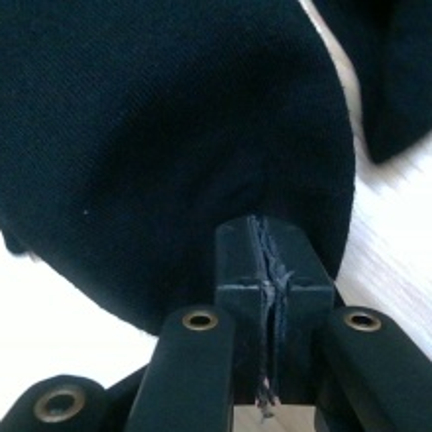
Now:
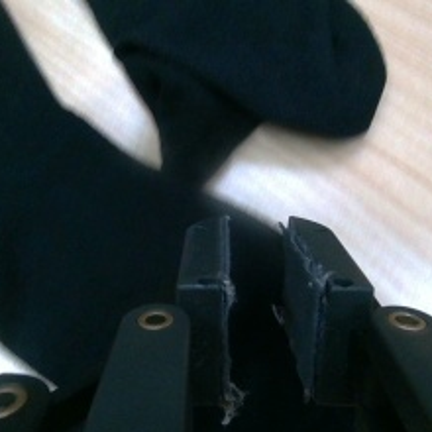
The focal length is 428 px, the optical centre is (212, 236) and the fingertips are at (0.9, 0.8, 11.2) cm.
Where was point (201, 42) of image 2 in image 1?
out of view
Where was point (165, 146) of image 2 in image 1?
[368, 85]
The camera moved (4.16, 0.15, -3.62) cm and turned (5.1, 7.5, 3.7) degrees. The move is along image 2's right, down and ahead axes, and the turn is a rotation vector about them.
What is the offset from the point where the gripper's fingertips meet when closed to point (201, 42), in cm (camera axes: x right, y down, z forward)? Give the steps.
Match in image 1: out of view, so can't triangulate
Depth ≈ 17.8 cm
Right of the camera = (x − centre x) × depth / focal length = (201 − 212) × 17.8 / 428 = -0.5 cm
Down from the camera = (y − centre y) × depth / focal length = (42 − 236) × 17.8 / 428 = -8.1 cm
From the fingertips = (right, down, depth) − fingertips = (-0.5, -8.1, 17.8) − (0.9, 0.8, 11.2) = (-1.4, -8.9, 6.6) cm
Is that point where the fingertips would close? no
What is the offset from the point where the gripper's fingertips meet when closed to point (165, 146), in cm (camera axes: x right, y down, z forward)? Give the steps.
Match in image 1: (368, 85)
Lens distortion: small
Without the rotation = (368, 85) rotated by (-5.1, -7.5, -3.7) degrees = (296, 124)
Shift in x = 296 − 165 = 131 px
Pixels from centre = 296 − 212 = 84 px
Depth = (focal length × move right − pixels from centre × move ahead) / shift = (428 × 4.16 − 84 × (-3.62)) / 131 = (1780.48 − (-304.08)) / 131 = 2084.56 / 131 = 15.9 cm
Right of the camera = (x − centre x) × depth / focal length = (165 − 212) × 15.9 / 428 = -1.7 cm
Down from the camera = (y − centre y) × depth / focal length = (146 − 236) × 15.9 / 428 = -3.3 cm
From the fingertips = (right, down, depth) − fingertips = (-1.7, -3.3, 15.9) − (0.9, 0.8, 11.2) = (-2.6, -4.1, 4.7) cm
Is that point where the fingertips would close? no
